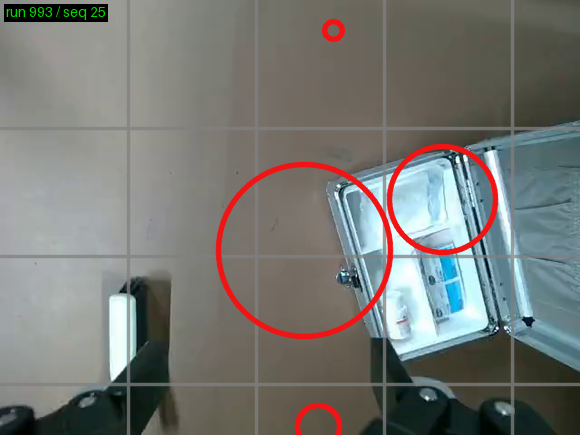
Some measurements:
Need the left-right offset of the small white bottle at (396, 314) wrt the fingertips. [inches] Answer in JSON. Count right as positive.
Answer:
{"right_in": 5.8}
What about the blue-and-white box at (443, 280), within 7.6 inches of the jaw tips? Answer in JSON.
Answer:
{"result": false}
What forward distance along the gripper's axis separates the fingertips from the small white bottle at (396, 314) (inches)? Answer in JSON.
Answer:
{"result_in": 11.7}
